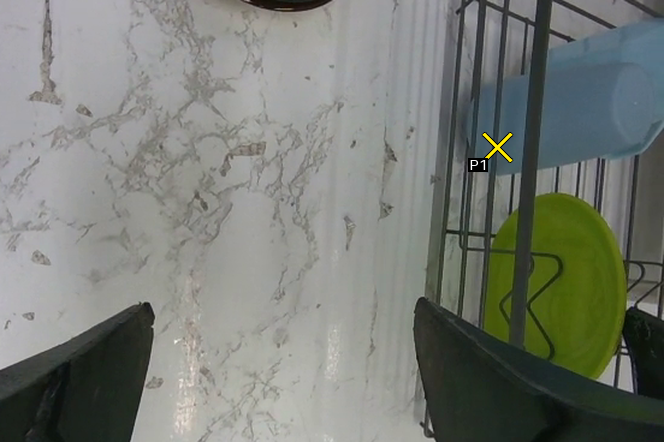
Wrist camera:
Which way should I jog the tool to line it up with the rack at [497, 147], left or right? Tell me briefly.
Relative to the gripper, the rack at [497, 147] is on the right.

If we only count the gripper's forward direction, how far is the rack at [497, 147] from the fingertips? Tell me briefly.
The along-axis distance from the fingertips to the rack at [497, 147] works out to 0.214 meters.

